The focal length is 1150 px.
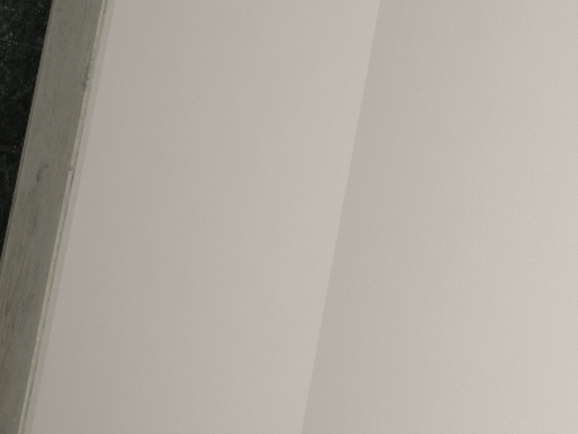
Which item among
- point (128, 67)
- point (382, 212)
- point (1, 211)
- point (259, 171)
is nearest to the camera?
point (382, 212)

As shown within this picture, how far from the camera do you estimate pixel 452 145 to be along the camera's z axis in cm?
252

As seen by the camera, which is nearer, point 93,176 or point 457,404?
point 457,404

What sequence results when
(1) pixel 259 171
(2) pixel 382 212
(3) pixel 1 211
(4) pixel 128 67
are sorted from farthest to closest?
(3) pixel 1 211 → (4) pixel 128 67 → (1) pixel 259 171 → (2) pixel 382 212

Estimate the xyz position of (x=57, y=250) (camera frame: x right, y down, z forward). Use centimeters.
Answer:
(-59, 8, 305)

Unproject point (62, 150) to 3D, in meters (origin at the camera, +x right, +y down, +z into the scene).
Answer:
(-0.58, -0.18, 3.06)

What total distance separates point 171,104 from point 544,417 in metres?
1.21

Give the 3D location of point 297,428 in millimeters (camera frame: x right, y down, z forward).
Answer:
(24, 484, 2730)

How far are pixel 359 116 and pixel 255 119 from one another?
0.90 ft

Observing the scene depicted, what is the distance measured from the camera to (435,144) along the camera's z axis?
100 inches

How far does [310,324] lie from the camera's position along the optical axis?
272 centimetres

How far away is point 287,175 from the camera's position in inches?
109

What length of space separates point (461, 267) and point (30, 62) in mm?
4357

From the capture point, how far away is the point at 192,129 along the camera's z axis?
2.88m

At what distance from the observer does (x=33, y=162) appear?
123 inches

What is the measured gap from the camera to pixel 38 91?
3.13 m

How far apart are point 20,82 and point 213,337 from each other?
151 inches

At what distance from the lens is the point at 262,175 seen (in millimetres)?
2792

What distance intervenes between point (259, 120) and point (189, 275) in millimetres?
417

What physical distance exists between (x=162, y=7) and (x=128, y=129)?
323 mm

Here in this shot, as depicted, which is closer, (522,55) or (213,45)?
(522,55)

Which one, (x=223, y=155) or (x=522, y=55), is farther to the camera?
(x=223, y=155)

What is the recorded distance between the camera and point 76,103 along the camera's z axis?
304 cm
